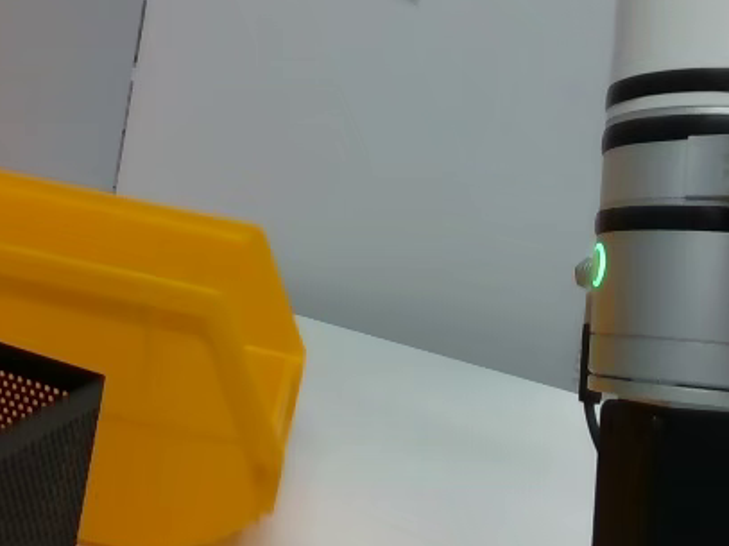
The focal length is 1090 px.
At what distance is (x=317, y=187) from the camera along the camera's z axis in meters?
0.896

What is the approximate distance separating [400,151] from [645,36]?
593 mm

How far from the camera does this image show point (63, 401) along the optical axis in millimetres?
310

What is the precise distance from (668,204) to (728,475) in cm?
6.9

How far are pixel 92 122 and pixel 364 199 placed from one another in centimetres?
22.6

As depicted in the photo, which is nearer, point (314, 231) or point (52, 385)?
point (52, 385)

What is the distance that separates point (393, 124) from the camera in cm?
88.0

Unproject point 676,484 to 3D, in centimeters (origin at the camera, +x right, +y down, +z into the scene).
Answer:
(7.7, 5.2, 27.7)

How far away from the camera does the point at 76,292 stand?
0.412 metres

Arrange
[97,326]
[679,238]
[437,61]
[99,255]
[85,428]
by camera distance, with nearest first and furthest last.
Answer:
[679,238], [85,428], [97,326], [99,255], [437,61]

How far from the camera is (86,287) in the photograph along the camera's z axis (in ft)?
1.347

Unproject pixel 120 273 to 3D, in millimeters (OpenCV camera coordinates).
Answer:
(-92, 0, 409)

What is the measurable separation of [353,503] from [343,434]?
3.47 inches

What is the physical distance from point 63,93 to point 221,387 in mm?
433

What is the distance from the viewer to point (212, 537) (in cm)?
44.4

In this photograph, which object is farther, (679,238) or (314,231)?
(314,231)

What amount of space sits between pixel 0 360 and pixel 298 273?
57.5 centimetres

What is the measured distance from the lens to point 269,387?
0.531 m

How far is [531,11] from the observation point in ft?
2.804

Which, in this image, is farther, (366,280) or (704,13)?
(366,280)

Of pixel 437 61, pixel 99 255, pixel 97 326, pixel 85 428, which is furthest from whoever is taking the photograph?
pixel 437 61

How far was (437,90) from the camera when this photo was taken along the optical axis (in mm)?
872

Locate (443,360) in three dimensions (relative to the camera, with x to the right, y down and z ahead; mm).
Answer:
(59, 65, 817)
